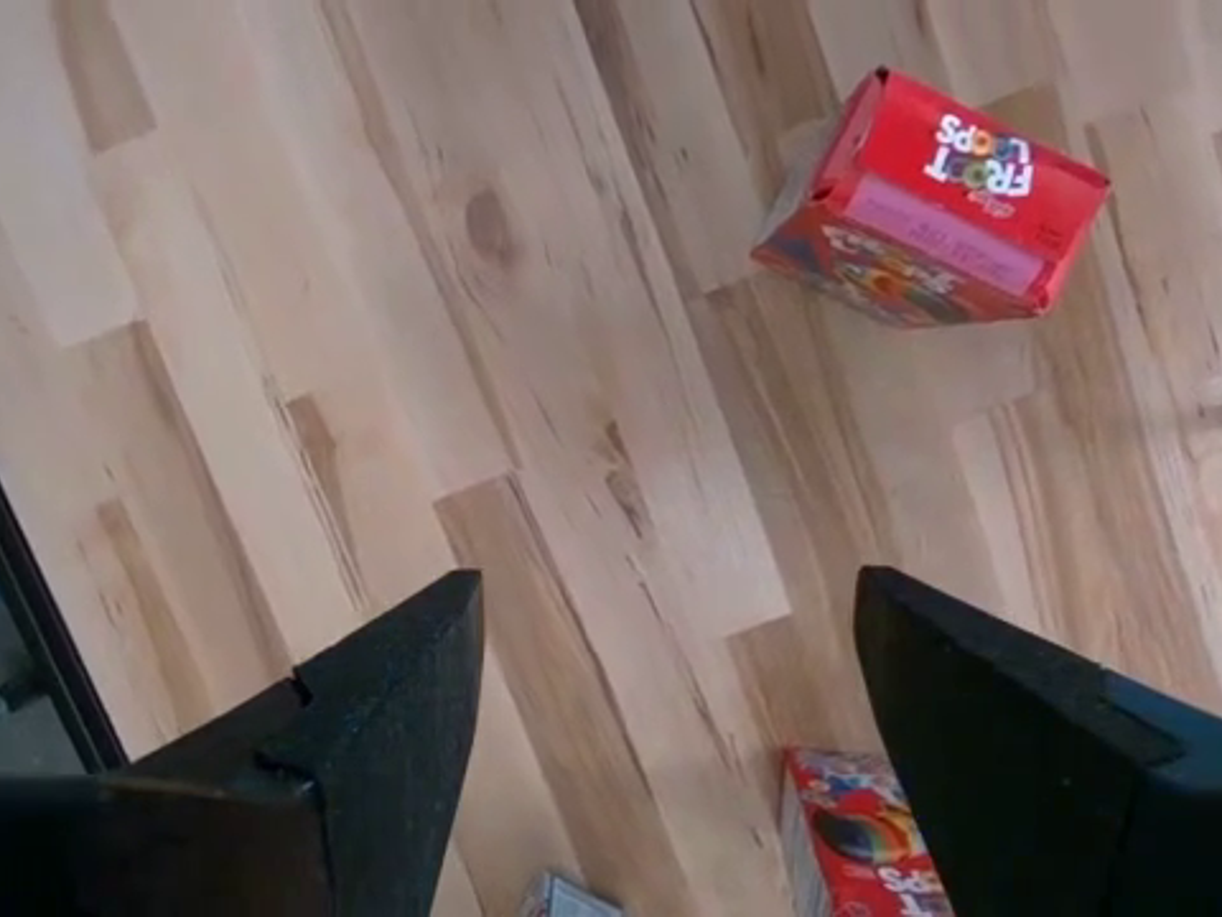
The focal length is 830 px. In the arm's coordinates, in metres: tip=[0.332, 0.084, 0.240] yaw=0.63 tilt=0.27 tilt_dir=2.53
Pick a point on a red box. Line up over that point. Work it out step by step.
Red box: at (933, 217)
Where the gripper would land: (681, 443)
Gap right in the picture ≈ 0.067 m
Gap up in the picture ≈ 0.071 m
Picture right, in the arm's axes = (cos(yaw), sin(yaw)) = (cos(0.63), sin(0.63)) = (0.808, 0.589)
Picture up, in the arm's axes = (-sin(yaw), cos(yaw)) = (-0.589, 0.808)
Move = gap right · picture right + gap up · picture up = 0.067 · (0.808, 0.589) + 0.071 · (-0.589, 0.808) = (0.012, 0.097) m
New position = tip + move = (0.332, 0.084) + (0.012, 0.097) = (0.344, 0.181) m
Distance to move = √(0.012² + 0.097²) = 0.098 m
Lined up before moving (within 0.02 m)? 0.098 ≥ 0.02, so no
